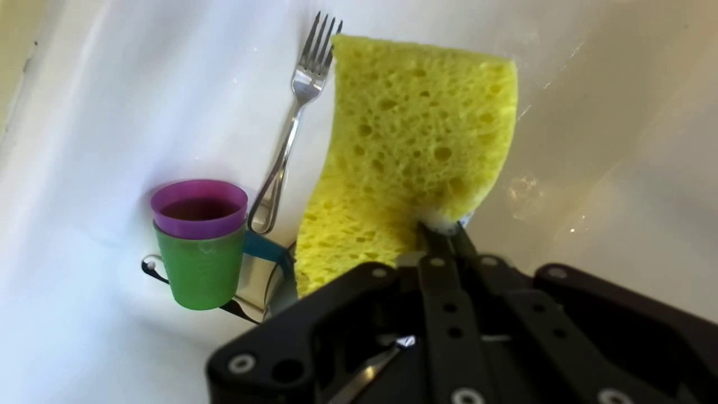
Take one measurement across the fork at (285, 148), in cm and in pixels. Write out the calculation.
Physical span ≈ 19.8 cm
Opposite edges: (257, 233), (325, 30)
Apparent span = √((325 - 257)² + (233 - 30)²) = 214 px
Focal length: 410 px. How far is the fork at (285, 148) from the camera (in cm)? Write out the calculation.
Depth = focal length × physical span / apparent span = 410 × 19.8 / 214 = 37.9 cm
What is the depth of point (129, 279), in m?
0.404
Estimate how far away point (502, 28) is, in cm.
36.2
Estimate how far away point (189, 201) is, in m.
0.378
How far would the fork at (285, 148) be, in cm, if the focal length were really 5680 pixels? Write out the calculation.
Depth = focal length × physical span / apparent span = 5680 × 19.8 / 214 = 525.5 cm
